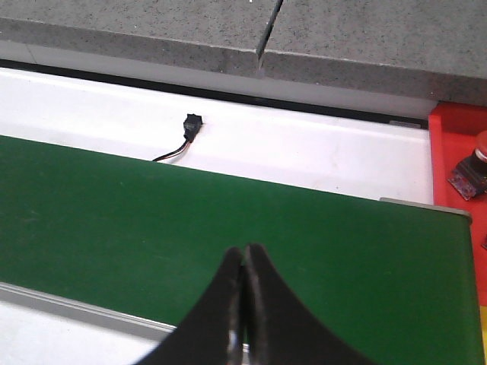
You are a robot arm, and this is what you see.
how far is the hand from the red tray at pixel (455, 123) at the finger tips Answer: My estimate: 43.8 cm.
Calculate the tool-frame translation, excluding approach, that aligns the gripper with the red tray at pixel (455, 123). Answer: It's 25.4 cm to the right and 3.3 cm down.
